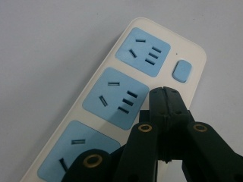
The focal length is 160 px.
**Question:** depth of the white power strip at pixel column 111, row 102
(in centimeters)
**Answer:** 10.8

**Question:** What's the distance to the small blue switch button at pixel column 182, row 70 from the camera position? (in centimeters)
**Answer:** 12.5

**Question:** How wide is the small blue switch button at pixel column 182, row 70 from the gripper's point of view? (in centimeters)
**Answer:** 1.3

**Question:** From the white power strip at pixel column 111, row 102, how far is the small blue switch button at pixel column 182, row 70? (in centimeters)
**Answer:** 5.8

